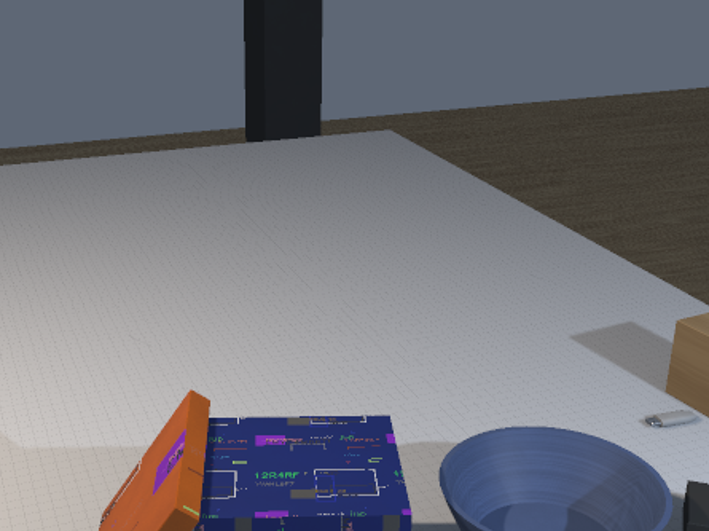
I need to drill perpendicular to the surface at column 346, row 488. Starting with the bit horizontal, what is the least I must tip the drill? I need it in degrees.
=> 90°
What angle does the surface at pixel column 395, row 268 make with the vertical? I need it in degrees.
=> 90°
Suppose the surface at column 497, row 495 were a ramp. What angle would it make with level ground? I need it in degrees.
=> 62°
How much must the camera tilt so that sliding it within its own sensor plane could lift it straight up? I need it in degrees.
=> 22°
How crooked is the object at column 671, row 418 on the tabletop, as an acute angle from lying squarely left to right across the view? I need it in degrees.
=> 20°
